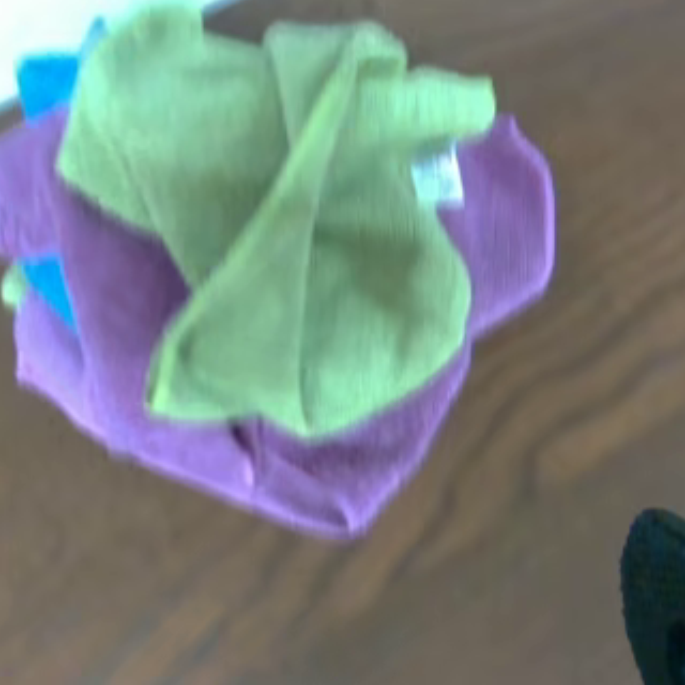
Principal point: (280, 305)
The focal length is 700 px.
State the position of the little white tag relative to the fingertips of the gripper as x, y, z values in centimeters, with the camera axes being x right, y down, z forward.
=> (6.8, -8.9, 20.3)
